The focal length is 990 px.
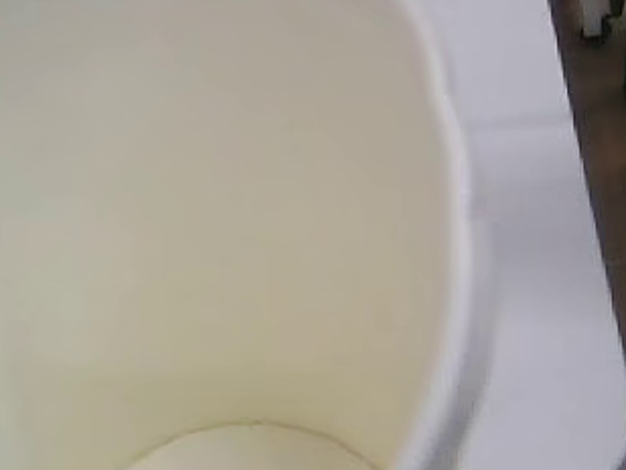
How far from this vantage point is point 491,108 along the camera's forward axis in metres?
0.488

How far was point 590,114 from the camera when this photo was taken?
1.985m

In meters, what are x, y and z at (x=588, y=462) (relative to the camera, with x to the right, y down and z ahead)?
(0.086, 0.072, 0.326)

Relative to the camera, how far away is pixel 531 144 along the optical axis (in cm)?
46.2

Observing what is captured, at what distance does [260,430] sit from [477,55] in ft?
1.311

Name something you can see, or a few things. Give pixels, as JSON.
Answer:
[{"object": "cup", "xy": [140, 361]}]

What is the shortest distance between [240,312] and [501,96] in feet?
1.234

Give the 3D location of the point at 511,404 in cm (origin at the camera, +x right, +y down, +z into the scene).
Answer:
(6.7, 5.8, 34.7)

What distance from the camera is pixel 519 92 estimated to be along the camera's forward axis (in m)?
0.496

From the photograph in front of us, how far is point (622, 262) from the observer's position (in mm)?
1657

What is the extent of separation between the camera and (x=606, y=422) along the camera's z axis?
33.8 centimetres

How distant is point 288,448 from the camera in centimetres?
15.6

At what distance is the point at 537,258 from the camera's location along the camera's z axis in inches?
15.87
